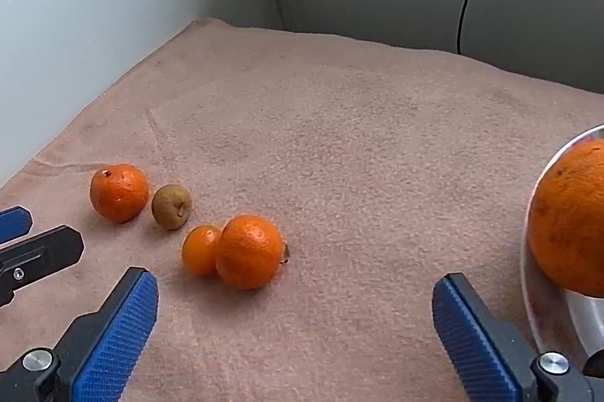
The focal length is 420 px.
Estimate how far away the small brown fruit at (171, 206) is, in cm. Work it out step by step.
True size: about 2.8 cm
Opposite edges: (171, 184), (171, 230)
Size in pixels = 230 - 184 = 46 px
Depth = focal length * true size / size in pixels = 420 * 2.8 / 46 = 25.6 cm
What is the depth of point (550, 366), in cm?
6.8
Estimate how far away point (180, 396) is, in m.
0.173
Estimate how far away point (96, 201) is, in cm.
25.6
